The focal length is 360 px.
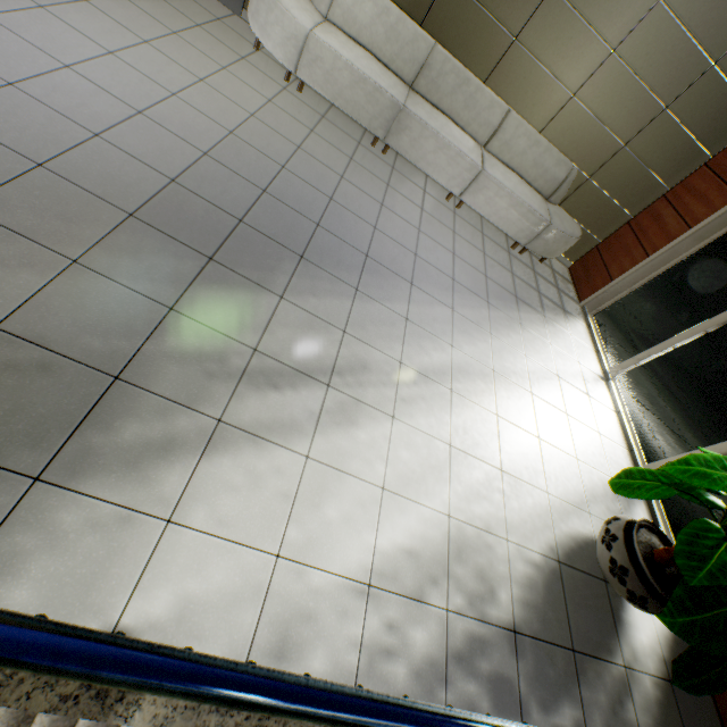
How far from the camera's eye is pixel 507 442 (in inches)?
117

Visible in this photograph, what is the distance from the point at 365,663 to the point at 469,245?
4.30 metres

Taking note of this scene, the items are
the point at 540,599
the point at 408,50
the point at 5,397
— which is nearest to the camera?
the point at 5,397

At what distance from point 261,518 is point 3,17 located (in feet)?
12.4

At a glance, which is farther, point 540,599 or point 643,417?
point 643,417

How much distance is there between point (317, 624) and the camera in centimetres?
162

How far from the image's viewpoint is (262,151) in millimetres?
3279

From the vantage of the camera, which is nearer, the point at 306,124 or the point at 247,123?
the point at 247,123

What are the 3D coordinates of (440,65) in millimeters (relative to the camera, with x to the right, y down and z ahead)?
(928, -3608, 4398)

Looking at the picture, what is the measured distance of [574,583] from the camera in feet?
8.36

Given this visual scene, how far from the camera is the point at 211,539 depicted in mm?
1575

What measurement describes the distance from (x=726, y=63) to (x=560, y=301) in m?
3.02

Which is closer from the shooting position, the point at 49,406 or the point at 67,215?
the point at 49,406

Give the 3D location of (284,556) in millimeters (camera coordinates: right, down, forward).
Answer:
(-367, 894, 1688)

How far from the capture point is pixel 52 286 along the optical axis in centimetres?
177

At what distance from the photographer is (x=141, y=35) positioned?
3223 millimetres

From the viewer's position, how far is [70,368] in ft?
5.34

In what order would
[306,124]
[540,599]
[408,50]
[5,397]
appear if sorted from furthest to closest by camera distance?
1. [408,50]
2. [306,124]
3. [540,599]
4. [5,397]

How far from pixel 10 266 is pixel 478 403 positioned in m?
3.04

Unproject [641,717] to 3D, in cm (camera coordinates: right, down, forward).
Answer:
(173, 220, 226)

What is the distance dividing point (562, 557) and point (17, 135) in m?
4.39

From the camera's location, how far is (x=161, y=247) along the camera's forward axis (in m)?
2.21

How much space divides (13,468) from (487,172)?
5.14m
